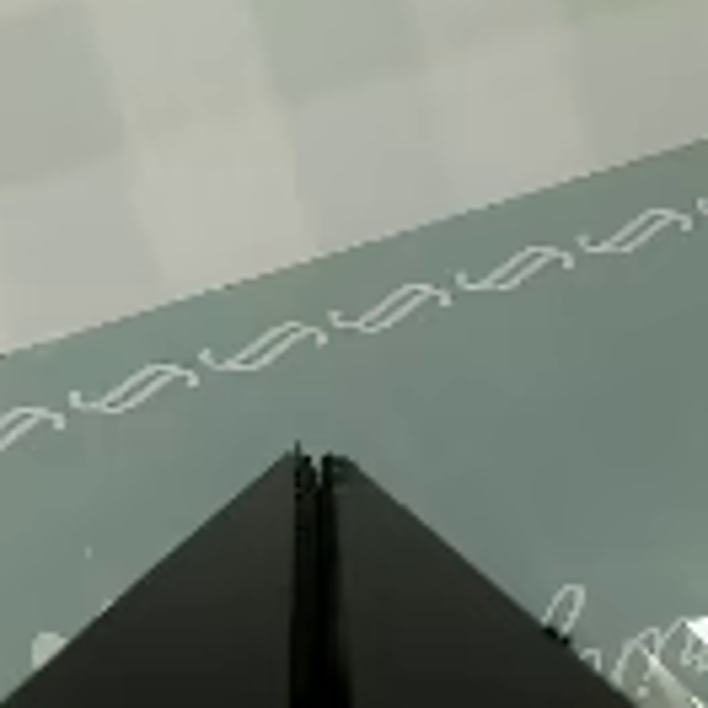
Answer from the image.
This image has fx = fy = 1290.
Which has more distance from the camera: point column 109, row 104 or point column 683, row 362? Point column 683, row 362
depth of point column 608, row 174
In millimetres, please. 343 millimetres
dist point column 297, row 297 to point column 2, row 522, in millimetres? 94 millimetres
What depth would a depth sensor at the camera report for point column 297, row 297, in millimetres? 332 millimetres
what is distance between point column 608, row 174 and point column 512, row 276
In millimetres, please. 38 millimetres
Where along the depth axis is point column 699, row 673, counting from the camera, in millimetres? 379 millimetres
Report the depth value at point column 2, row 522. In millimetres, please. 327 millimetres
